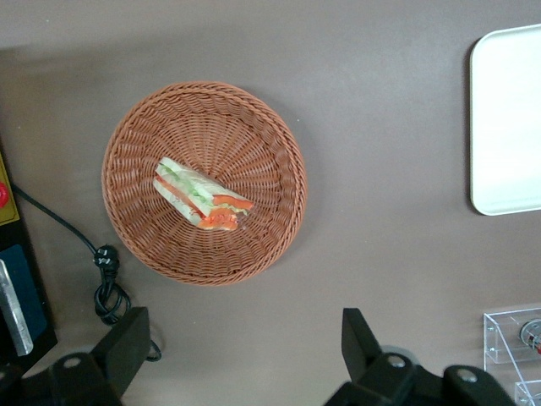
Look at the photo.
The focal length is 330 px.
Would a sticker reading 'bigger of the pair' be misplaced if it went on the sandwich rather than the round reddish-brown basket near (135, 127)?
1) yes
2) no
1) yes
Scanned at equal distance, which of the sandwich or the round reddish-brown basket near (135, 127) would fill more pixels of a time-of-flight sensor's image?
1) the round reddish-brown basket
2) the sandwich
1) the round reddish-brown basket
